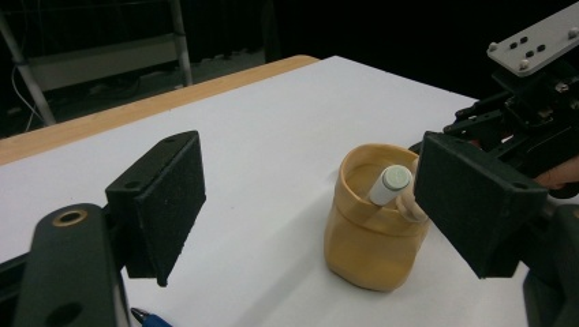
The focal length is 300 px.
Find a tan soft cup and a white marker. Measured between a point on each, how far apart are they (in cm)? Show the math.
Tan soft cup: at (373, 239), depth ≈ 18.8 cm
White marker: at (395, 179), depth ≈ 12.8 cm
Gap in the image plane ≈ 4.2 cm
Depth gap = 18.8 − 12.8 = 6.0 cm
Total distance = √(gap in the image plane² + depth gap²) = √(4.2² + 6.0²) = 7.3 cm
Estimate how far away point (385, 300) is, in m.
0.212
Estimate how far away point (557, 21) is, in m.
0.209
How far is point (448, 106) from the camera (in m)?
0.471
